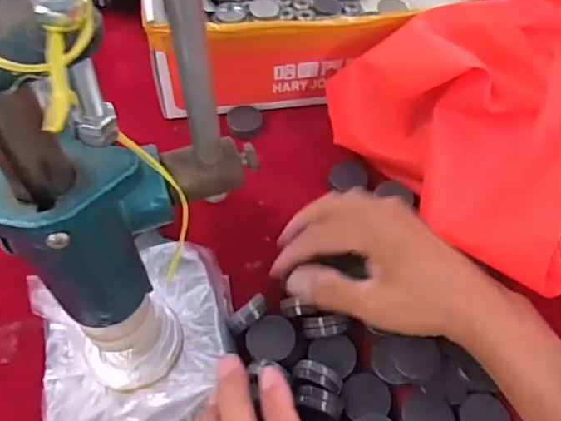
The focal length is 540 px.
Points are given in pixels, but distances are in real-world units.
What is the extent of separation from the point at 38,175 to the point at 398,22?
33.8cm

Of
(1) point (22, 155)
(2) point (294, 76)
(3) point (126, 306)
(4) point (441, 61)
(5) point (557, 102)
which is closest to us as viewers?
(1) point (22, 155)

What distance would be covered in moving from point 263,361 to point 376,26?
28.1 centimetres

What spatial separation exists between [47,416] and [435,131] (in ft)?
1.072

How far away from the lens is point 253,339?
0.370 meters

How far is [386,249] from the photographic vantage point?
34.0 cm

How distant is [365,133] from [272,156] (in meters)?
0.087

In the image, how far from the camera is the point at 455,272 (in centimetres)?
33.0

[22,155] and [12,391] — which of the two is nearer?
[22,155]

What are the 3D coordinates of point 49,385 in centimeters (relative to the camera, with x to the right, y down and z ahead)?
(-13.9, 10.6, 33.8)

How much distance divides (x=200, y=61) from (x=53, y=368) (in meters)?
0.231

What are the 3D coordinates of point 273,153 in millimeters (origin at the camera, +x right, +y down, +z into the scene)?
(-5, -52, 482)

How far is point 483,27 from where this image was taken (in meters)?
0.396

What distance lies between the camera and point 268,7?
594mm

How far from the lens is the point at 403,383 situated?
360 mm

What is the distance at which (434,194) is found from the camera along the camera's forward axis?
1.308 feet

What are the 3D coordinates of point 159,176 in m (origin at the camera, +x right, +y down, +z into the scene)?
(-0.055, -0.016, 0.251)

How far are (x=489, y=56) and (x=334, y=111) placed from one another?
0.441 feet

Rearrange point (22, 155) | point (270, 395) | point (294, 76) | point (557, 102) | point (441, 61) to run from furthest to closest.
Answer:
point (294, 76) > point (441, 61) > point (557, 102) > point (270, 395) > point (22, 155)

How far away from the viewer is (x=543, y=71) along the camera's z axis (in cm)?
35.4

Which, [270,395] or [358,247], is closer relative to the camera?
[270,395]

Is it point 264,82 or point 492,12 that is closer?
point 492,12

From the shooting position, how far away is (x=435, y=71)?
398mm
